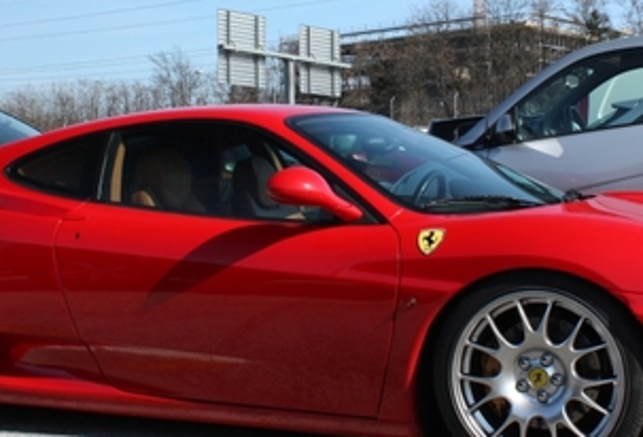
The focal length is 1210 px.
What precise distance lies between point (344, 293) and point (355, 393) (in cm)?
33

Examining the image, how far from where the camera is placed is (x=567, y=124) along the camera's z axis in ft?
25.5

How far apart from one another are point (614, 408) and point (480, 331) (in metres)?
0.47

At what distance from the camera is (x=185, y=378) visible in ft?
14.3

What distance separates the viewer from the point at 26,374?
470 centimetres

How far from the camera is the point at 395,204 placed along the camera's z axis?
4163mm

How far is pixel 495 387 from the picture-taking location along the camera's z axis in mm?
3865

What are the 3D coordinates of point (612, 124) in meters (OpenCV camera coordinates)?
(1.85, -0.60, 7.61)

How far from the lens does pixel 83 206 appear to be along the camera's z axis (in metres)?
4.69

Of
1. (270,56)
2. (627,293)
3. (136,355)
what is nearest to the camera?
(627,293)

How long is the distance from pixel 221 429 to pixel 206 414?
0.39m

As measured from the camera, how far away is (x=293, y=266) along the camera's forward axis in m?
4.15

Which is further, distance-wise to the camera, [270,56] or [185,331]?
[270,56]

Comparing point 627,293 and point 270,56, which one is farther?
point 270,56

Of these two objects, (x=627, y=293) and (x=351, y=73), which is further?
(x=351, y=73)

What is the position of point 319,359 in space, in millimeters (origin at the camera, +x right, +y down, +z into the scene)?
(-6, 472, 4105)

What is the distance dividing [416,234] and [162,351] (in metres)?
1.04

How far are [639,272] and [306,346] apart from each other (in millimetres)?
1136

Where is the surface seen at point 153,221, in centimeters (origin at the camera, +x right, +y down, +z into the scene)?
(-62, 1, 451)

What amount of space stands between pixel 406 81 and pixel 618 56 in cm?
3108

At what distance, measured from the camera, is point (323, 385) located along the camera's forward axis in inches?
162

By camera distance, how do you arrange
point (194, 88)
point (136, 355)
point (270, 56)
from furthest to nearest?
point (194, 88) → point (270, 56) → point (136, 355)

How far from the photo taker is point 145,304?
4.39 m
